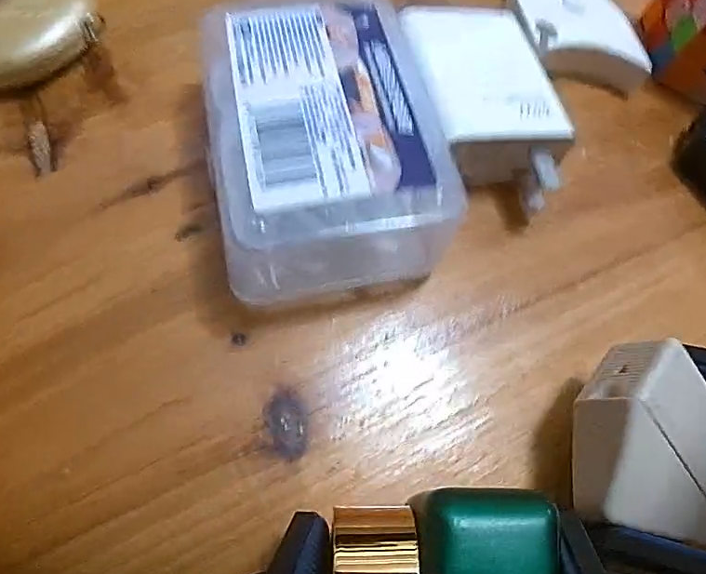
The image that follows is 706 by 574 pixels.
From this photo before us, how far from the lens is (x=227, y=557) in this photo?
12.2cm

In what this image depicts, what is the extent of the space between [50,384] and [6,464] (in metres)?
0.024

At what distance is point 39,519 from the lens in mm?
119

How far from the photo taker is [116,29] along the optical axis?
0.183m

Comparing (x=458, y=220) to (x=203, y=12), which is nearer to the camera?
(x=458, y=220)

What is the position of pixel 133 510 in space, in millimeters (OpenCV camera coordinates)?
(-55, 51, 124)

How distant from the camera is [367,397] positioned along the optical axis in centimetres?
14.3

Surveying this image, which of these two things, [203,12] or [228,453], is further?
[203,12]

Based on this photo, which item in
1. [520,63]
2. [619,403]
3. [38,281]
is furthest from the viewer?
[520,63]

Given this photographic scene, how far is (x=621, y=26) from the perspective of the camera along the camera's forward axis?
197 millimetres

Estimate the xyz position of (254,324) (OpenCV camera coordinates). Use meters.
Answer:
(-0.026, 0.009, 0.146)

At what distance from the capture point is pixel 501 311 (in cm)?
15.8

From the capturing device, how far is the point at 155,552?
121 mm

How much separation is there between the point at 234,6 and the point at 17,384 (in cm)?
11.8

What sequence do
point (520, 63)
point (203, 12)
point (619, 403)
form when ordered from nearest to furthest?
point (619, 403) < point (520, 63) < point (203, 12)

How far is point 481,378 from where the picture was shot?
0.149 metres

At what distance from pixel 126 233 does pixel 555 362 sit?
0.415ft

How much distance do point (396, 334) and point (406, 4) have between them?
135 millimetres

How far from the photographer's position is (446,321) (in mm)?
154

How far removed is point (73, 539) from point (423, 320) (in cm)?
10.8

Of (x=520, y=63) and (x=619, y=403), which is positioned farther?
(x=520, y=63)

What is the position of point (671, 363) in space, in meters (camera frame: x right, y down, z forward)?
(0.077, 0.017, 0.122)

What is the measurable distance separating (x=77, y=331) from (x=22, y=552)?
0.058 m
